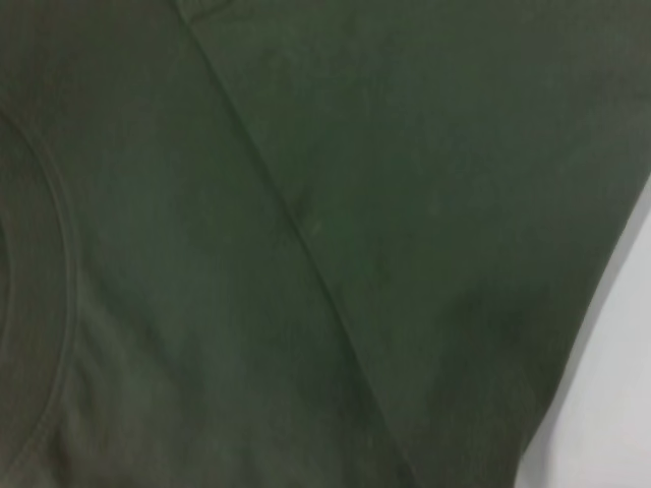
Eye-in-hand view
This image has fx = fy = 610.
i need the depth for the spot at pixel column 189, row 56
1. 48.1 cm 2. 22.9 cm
2
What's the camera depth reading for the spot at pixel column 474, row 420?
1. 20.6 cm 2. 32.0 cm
1
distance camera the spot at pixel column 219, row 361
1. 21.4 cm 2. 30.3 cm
1
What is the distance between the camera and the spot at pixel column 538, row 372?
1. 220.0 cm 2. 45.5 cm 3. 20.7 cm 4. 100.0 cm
3
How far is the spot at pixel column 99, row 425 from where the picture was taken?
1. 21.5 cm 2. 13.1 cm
1
